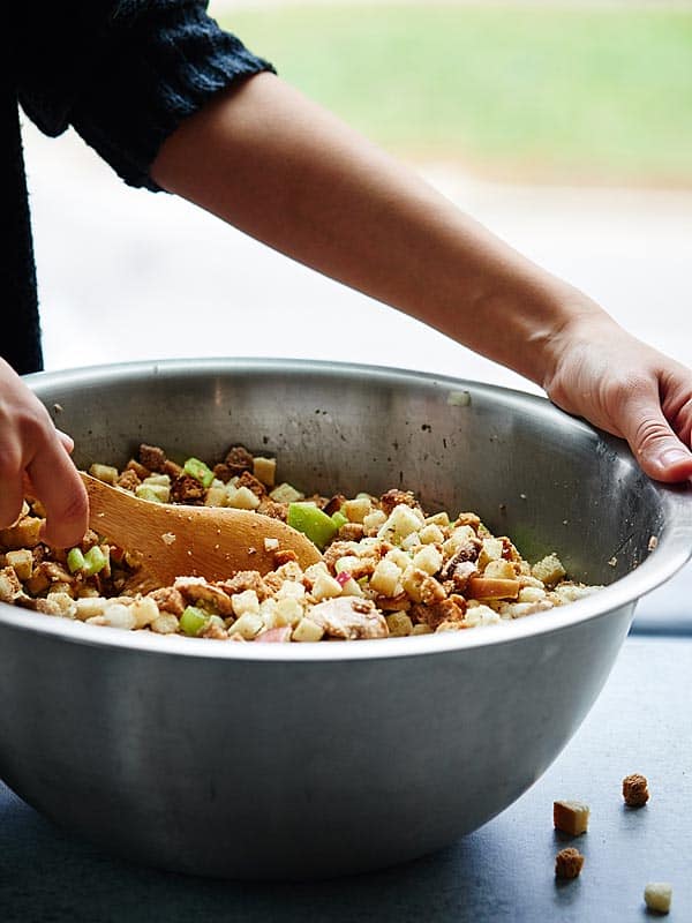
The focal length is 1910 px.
Prompt: I want to know how far the wooden spoon is from the camera. Answer in meters. Answer in a sentence.
Response: I'd estimate 1.058 meters.

Prompt: I want to know how far the spot at (284, 107) is from the camera. Answer in meters. Answer in a sentence.
Response: I'd estimate 1.178 meters.

Prompt: I want to know how far the spot at (306, 160) is from the camera. Answer in meters. Answer in a sentence.
Response: I'd estimate 1.166 meters.

Prompt: I want to know how far the spot at (257, 655) is from the camera. Answer in meters. Answer in a sentence.
Response: I'd estimate 0.817 meters.

Prompt: I want to know how far the spot at (43, 744) is from the camera. Answer in meters. Answer in a sentence.
Response: I'd estimate 0.871 meters.

